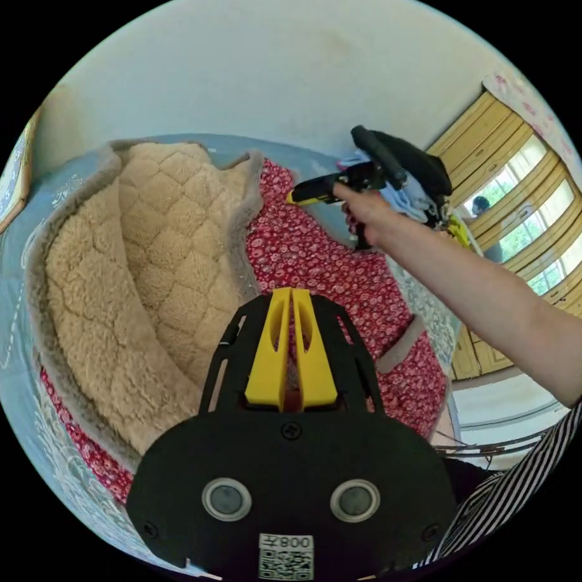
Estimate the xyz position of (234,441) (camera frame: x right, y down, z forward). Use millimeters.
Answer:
(-18, 46, 41)

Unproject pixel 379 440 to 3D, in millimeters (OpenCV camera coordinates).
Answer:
(28, 47, 40)

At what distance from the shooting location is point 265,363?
74 mm

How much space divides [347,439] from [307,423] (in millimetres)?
14

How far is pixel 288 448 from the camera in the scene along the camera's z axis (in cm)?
4.1

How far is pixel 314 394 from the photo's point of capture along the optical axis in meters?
0.062

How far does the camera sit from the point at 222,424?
4.6 cm

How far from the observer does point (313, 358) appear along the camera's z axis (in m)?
0.076

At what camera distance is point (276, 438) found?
0.142 ft

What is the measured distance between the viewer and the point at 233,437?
4.3cm

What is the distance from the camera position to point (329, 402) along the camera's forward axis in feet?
0.197

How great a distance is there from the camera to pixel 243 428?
1.79 inches

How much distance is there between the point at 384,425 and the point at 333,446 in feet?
0.061

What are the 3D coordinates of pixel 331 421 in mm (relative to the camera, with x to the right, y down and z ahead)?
(13, 42, 47)
